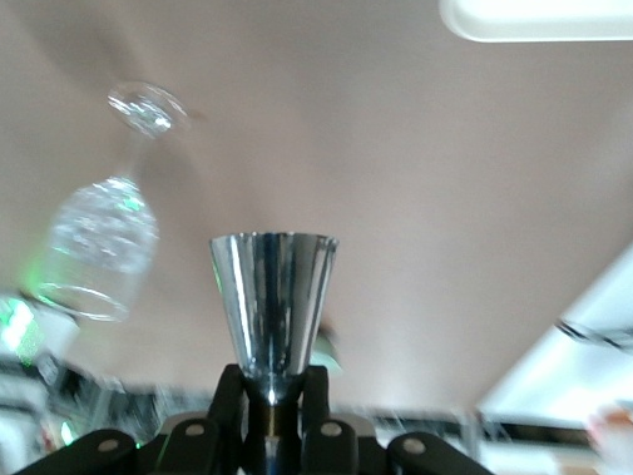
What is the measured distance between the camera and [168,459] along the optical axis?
0.340 feet

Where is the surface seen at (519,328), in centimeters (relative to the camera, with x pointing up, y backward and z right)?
(-15.2, -81.6, 33.7)

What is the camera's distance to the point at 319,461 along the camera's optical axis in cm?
10.3

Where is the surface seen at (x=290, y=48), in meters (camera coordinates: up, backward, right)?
(0.148, -0.375, -0.021)

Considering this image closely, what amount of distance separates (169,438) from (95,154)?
1.535 feet

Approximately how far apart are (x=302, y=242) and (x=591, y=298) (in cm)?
68.6

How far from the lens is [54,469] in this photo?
0.101m

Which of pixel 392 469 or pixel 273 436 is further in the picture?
pixel 273 436

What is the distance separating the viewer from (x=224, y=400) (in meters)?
0.136

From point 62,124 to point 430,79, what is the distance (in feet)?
1.173

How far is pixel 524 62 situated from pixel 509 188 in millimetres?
161

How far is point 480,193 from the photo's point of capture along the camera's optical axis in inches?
20.11

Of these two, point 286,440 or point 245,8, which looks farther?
point 245,8

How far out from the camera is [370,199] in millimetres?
539

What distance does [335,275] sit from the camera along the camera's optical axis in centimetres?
70.6

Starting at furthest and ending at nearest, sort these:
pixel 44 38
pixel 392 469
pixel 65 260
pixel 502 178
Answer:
pixel 502 178, pixel 44 38, pixel 65 260, pixel 392 469

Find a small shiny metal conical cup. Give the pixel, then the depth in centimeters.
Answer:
(272, 313), 13.6 centimeters

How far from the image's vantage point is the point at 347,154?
47.7 cm
